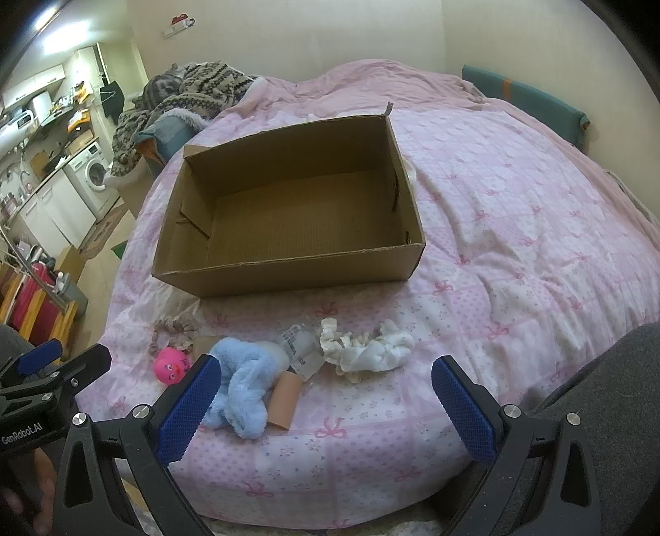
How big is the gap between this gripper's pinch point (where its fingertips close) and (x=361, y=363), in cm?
7.6

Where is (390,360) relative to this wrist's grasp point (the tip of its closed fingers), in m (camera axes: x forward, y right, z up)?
(0.071, 0.051, -0.026)

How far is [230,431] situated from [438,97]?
1426mm

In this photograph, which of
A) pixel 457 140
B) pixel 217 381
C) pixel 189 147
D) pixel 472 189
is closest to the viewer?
pixel 217 381

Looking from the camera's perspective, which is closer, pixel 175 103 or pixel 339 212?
pixel 339 212

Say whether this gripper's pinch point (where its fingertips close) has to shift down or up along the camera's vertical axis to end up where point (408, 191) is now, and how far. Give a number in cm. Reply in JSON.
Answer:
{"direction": "up", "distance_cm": 12.5}

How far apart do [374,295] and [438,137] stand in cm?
54.9

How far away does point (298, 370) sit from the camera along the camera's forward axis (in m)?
0.234

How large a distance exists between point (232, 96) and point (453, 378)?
1132 mm

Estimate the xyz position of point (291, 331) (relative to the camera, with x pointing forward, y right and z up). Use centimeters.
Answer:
(25.6, -3.8, -4.6)

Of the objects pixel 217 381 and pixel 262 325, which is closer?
pixel 217 381

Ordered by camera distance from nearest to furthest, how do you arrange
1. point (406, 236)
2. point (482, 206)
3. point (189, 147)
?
point (406, 236) < point (189, 147) < point (482, 206)

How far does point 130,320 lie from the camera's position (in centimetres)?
31.2

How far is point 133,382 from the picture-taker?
0.251 metres

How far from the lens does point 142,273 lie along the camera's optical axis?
0.381 metres

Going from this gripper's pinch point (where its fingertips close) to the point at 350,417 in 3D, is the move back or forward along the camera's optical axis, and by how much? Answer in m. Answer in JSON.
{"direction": "forward", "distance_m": 0.061}

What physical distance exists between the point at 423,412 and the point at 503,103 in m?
1.219

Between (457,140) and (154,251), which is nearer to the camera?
(154,251)

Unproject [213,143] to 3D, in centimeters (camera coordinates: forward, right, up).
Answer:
(59.1, -32.8, 40.7)

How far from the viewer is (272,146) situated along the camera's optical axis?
29.8 cm

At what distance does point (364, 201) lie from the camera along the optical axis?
0.338 m

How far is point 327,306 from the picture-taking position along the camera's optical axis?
28.2 centimetres

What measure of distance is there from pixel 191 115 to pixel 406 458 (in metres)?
0.937

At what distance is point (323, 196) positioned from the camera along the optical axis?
1.152 ft

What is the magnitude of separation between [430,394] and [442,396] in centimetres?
11.1

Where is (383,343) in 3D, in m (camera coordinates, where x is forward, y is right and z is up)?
(0.207, 0.047, -0.049)

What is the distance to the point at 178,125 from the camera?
1.808ft
